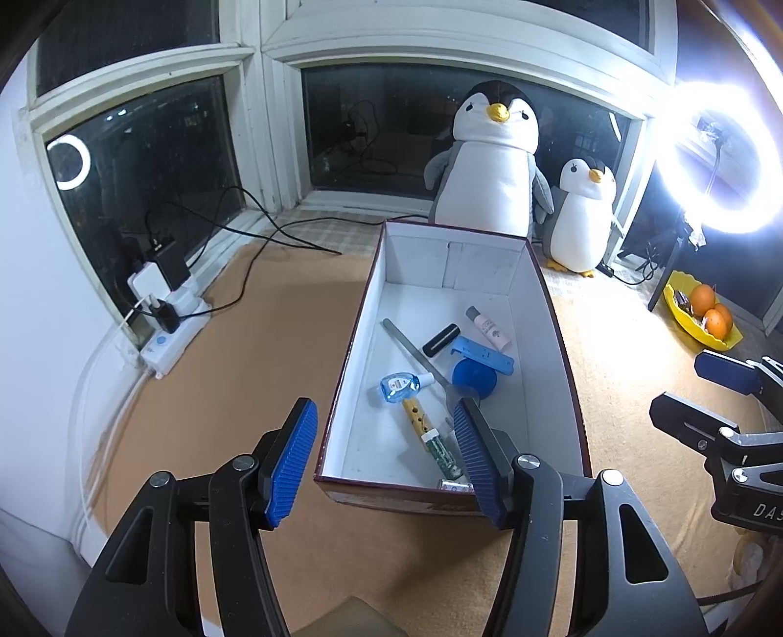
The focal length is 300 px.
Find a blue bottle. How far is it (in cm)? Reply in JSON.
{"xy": [401, 385], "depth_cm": 30.4}
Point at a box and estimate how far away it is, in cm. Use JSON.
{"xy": [428, 273], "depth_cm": 41.7}
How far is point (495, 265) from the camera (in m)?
0.391
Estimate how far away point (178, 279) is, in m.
0.347
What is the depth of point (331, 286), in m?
0.433
